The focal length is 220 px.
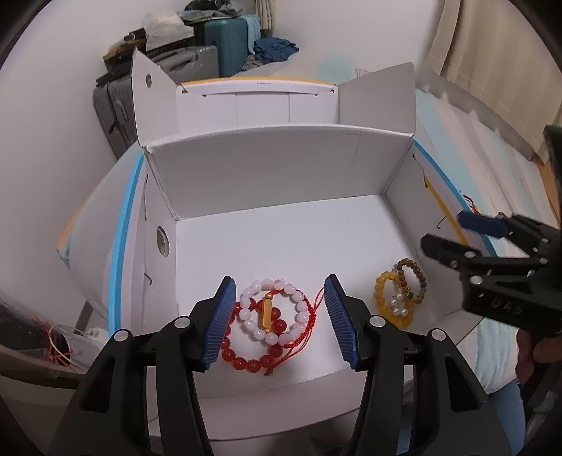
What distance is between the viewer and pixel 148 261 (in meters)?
0.162

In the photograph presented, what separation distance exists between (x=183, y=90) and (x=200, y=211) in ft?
0.881

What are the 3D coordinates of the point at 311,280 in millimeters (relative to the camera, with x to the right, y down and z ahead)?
(36, 57, 242)

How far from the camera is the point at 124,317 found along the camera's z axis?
3.98 inches

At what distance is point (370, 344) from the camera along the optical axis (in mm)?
66

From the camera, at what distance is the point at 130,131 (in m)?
0.496

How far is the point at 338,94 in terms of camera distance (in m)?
0.404

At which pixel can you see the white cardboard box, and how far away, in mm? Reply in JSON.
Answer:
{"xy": [281, 165], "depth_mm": 240}

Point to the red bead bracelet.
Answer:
[246, 354]

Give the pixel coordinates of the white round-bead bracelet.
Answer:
(272, 310)

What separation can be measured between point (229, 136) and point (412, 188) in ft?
0.822

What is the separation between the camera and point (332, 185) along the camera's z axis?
28.7 cm

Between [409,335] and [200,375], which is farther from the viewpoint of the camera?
[200,375]

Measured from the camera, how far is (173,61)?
0.453m

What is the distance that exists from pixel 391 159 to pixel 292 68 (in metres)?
0.785

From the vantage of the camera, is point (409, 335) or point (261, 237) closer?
point (409, 335)

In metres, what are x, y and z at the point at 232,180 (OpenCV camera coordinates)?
(-0.054, -0.058, 0.239)

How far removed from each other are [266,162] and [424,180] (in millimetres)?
208

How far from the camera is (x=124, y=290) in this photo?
10.9 centimetres

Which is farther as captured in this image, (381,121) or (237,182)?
(381,121)
